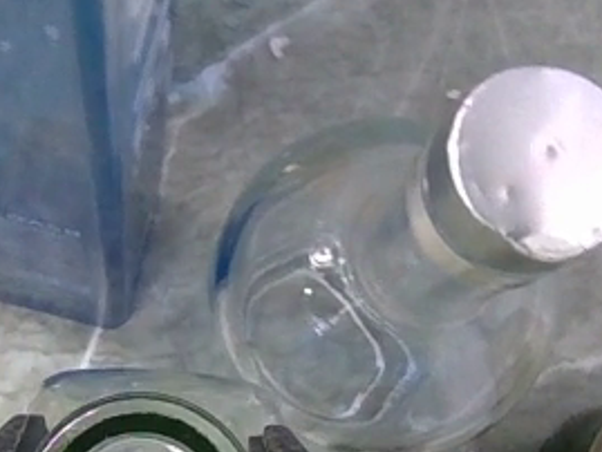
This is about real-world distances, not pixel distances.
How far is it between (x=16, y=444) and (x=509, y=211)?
85 millimetres

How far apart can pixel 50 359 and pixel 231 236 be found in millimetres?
137

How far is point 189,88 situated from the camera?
0.41 meters

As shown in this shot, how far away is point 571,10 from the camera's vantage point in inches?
17.62

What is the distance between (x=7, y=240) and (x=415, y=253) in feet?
0.42

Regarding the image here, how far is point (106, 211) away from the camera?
0.22 m

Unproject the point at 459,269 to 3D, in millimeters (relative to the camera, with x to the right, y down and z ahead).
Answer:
(28, 8, 178)

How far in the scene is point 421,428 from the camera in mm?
250

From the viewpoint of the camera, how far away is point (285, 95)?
414 millimetres

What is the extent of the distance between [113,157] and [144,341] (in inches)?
7.71

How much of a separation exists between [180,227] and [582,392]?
17.6cm

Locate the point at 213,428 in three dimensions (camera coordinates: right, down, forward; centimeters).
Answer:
(-1.2, 2.7, 12.6)

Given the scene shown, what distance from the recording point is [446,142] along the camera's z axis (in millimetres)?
163

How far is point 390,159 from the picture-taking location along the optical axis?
0.22 m

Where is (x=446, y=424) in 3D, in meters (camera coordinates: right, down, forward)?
(0.037, 0.051, 0.251)

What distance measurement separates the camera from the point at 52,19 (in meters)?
0.14

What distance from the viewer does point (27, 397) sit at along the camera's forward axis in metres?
0.36
